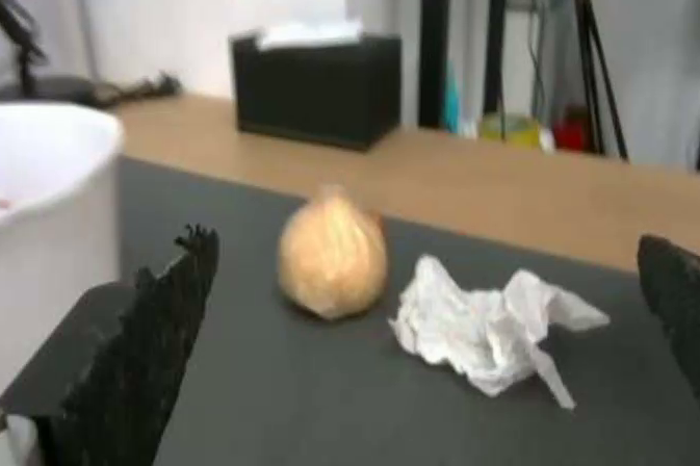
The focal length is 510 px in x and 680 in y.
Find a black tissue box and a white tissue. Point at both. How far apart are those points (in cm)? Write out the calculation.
Black tissue box: at (334, 95), depth ≈ 65.8 cm
White tissue: at (327, 32), depth ≈ 65.6 cm
Difference in the image plane ≈ 6.1 cm
Depth difference = 65.8 - 65.6 = 0.2 cm
Total distance = √(difference in the image plane² + depth difference²) = √(6.1² + 0.2²) = 6.1 cm
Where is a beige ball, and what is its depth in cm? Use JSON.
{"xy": [331, 259], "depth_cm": 34.1}
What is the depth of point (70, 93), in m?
0.76
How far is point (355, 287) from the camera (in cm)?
34.3
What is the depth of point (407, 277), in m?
0.40
